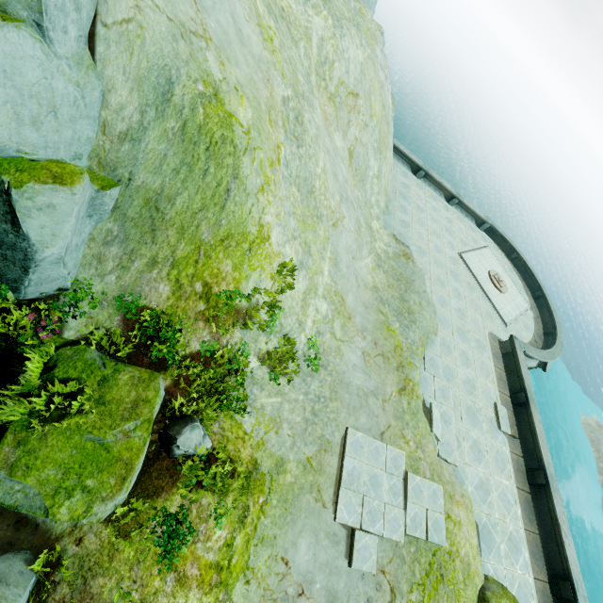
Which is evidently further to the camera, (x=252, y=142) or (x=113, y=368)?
(x=252, y=142)

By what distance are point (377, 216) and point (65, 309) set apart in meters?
14.9

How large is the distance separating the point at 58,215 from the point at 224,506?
596 centimetres

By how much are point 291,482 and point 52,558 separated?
15.6ft

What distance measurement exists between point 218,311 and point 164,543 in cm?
450

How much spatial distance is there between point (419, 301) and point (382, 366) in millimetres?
5019

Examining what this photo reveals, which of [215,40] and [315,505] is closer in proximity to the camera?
[215,40]

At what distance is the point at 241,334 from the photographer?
26.6 feet

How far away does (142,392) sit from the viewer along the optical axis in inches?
229

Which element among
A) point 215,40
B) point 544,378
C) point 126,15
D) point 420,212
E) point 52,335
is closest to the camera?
point 126,15

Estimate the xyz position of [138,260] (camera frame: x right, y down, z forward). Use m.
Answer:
(-3.43, -0.87, 6.36)

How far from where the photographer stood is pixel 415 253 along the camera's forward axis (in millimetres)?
17781

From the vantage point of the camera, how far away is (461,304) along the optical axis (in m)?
17.8

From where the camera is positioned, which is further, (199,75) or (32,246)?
(199,75)

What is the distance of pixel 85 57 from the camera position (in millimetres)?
4363

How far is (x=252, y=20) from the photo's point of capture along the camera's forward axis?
6836 millimetres

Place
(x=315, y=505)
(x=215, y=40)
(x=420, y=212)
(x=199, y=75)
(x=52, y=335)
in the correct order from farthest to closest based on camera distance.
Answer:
(x=420, y=212), (x=315, y=505), (x=52, y=335), (x=215, y=40), (x=199, y=75)

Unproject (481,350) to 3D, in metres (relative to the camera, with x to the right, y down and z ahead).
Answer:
(10.02, 2.70, 16.75)

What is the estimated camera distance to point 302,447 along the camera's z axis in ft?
27.0

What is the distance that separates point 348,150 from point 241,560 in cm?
1507

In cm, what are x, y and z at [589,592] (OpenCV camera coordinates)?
(2931, 2960, 3070)

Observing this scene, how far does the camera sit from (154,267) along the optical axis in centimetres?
645

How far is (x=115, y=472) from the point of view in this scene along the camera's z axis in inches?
201
